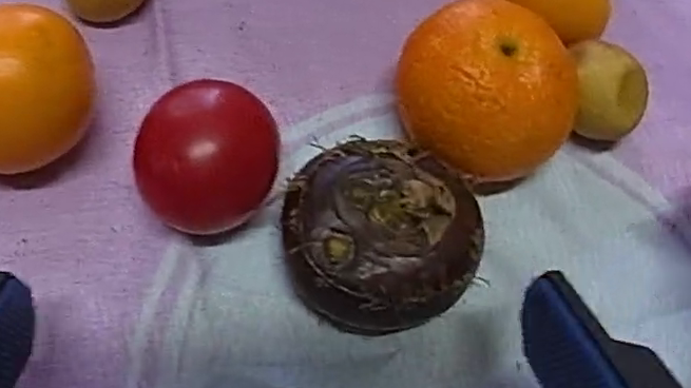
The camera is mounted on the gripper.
### If you average the pixel positions of the red tomato at column 206, row 151 and the tangerine at column 486, row 84, is the result to the left or right of the red tomato at column 206, row 151?
right

### Which horizontal direction in the camera image points from the red tomato at column 206, row 151 toward the tangerine at column 486, row 84: left or right?
right

### Scanning the photo from top to bottom, do you reach the tangerine at column 486, row 84 after the red tomato at column 206, row 151?
no

